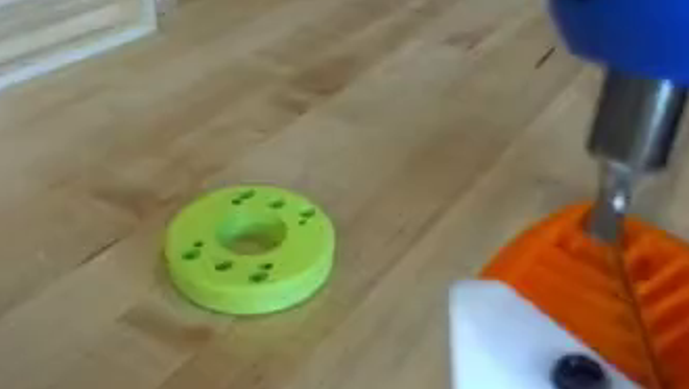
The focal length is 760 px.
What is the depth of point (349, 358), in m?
0.37
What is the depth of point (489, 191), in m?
0.49
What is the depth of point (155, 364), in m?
0.35
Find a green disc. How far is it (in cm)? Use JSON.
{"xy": [251, 239], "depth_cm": 42.2}
